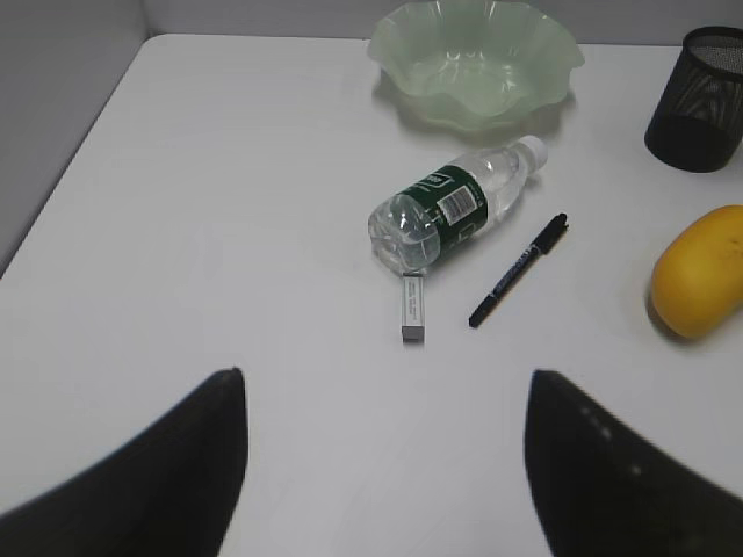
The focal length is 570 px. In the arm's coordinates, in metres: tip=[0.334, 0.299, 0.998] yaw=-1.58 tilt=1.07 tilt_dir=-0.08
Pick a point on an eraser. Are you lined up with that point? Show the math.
Eraser: pixel (413, 325)
Going straight down, the gripper lands: below the image
Offset right in the image ≈ 0.050 m
Offset up in the image ≈ 0.170 m
Image right, in the arm's axes = (cos(yaw), sin(yaw)) = (cos(-1.58), sin(-1.58)) = (-0.009, -1.000)
Image up, in the arm's axes = (-sin(yaw), cos(yaw)) = (1.000, -0.009)
Move = offset right × image right + offset up × image up = 0.050 × (-0.009, -1.000) + 0.170 × (1.000, -0.009) = (0.170, -0.052) m
New position = tip + move = (0.334, 0.299) + (0.170, -0.052) = (0.504, 0.247) m
Distance to move = √(0.170² + (-0.052)²) = 0.178 m
Lined up (within 0.02 m)? 0.178 ≥ 0.02, so no
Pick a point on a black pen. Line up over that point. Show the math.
Black pen: pixel (555, 229)
Going straight down, the gripper lands: below the image
Offset right in the image ≈ 0.169 m
Offset up in the image ≈ 0.271 m
Image right, in the arm's axes = (cos(yaw), sin(yaw)) = (cos(-1.58), sin(-1.58)) = (-0.009, -1.000)
Image up, in the arm's axes = (-sin(yaw), cos(yaw)) = (1.000, -0.009)
Move = offset right × image right + offset up × image up = 0.169 × (-0.009, -1.000) + 0.271 × (1.000, -0.009) = (0.269, -0.171) m
New position = tip + move = (0.334, 0.299) + (0.269, -0.171) = (0.603, 0.128) m
Distance to move = √(0.269² + (-0.171)²) = 0.319 m
Lined up before moving (within 0.02 m)? 0.319 ≥ 0.02, so no
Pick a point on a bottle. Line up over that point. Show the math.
Bottle: pixel (468, 196)
Going straight down, the gripper lands: below the image
Offset right in the image ≈ 0.087 m
Offset up in the image ≈ 0.260 m
Image right, in the arm's axes = (cos(yaw), sin(yaw)) = (cos(-1.58), sin(-1.58)) = (-0.009, -1.000)
Image up, in the arm's axes = (-sin(yaw), cos(yaw)) = (1.000, -0.009)
Move = offset right × image right + offset up × image up = 0.087 × (-0.009, -1.000) + 0.260 × (1.000, -0.009) = (0.259, -0.089) m
New position = tip + move = (0.334, 0.299) + (0.259, -0.089) = (0.593, 0.210) m
Distance to move = √(0.259² + (-0.089)²) = 0.274 m
Lined up before moving (within 0.02 m)? 0.274 ≥ 0.02, so no
